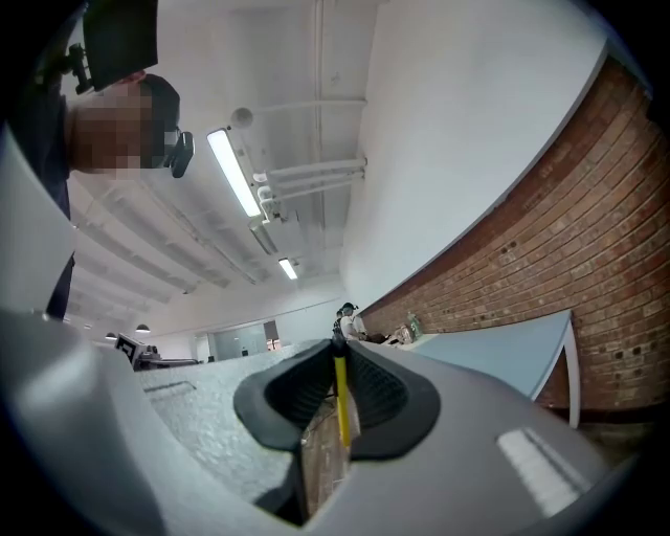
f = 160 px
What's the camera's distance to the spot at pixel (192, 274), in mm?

3543

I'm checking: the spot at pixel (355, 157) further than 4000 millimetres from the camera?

No.

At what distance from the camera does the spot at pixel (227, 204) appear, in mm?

2160

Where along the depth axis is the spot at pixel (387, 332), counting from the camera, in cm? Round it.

275

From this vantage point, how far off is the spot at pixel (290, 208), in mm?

2545

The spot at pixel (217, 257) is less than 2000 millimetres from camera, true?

No.

